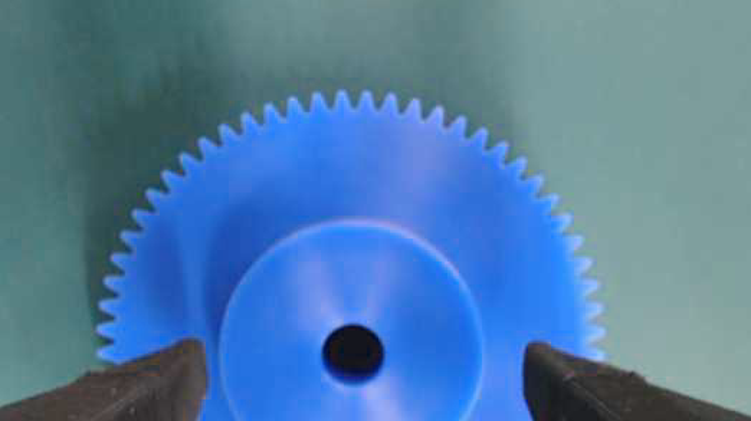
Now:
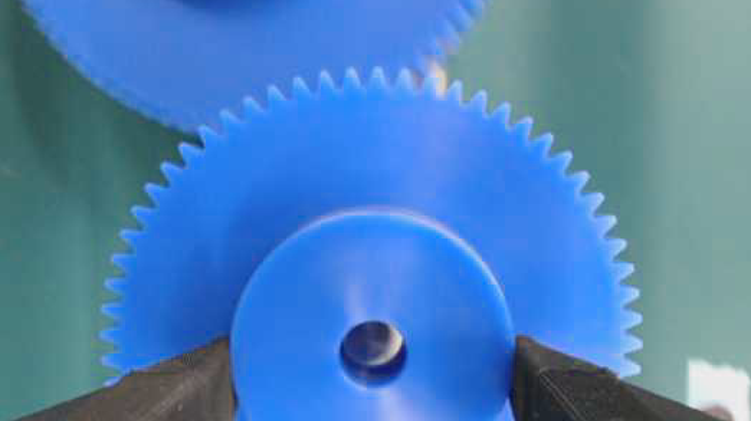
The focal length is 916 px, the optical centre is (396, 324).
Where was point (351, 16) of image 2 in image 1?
out of view
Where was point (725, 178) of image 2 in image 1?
out of view
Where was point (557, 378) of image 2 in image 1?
on the gripper
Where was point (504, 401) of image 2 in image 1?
moved
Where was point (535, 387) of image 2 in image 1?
on the gripper
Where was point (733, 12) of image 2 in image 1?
out of view
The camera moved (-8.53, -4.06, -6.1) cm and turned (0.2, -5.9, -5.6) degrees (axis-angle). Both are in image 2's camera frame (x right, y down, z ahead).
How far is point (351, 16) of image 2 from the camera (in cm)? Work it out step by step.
In image 1: out of view, so can't triangulate
Estimated depth ≈ 19.7 cm
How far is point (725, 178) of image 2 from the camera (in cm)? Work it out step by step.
In image 1: out of view, so can't triangulate
Estimated depth ≈ 24.1 cm
